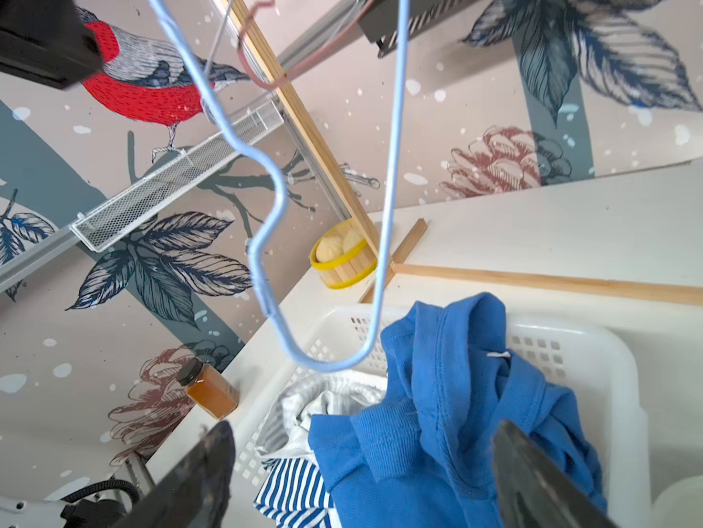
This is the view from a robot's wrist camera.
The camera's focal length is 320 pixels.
nearest pick (the surface at (91, 67), the basket near (595, 357)) ... The surface at (91, 67).
dist the basket near (595, 357) to the surface at (264, 216) ... 29.6 inches.
the surface at (577, 194) or the surface at (177, 298) farther away ... The surface at (177, 298).
depth at the surface at (46, 485) ... 22.6 inches.
